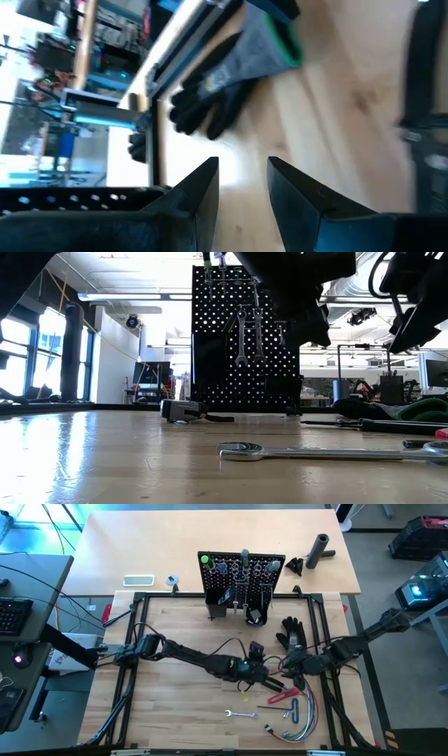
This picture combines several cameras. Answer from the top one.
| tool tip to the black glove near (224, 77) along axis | 20.9 cm |
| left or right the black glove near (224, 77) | left |
